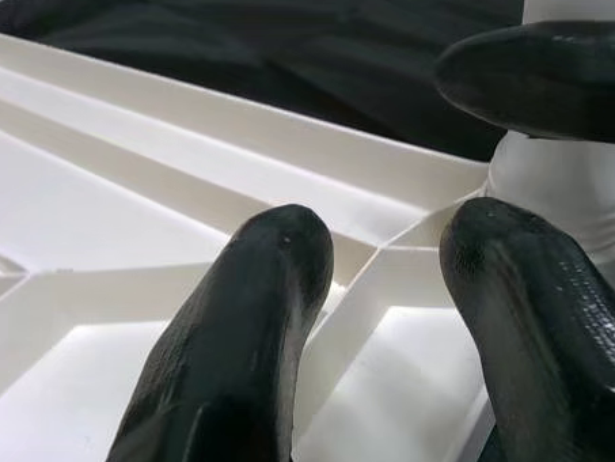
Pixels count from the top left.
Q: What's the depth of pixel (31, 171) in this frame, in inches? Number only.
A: 10.8
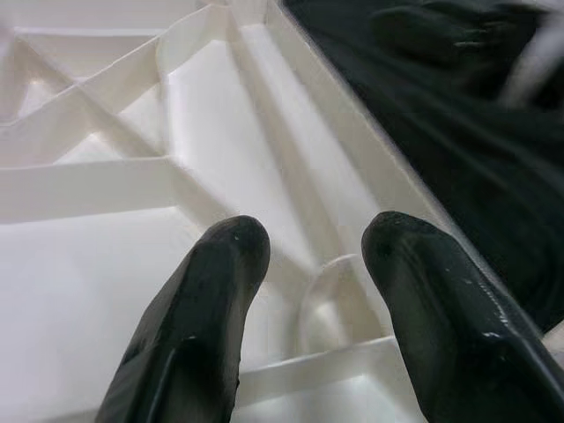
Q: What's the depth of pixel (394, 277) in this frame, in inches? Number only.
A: 3.1
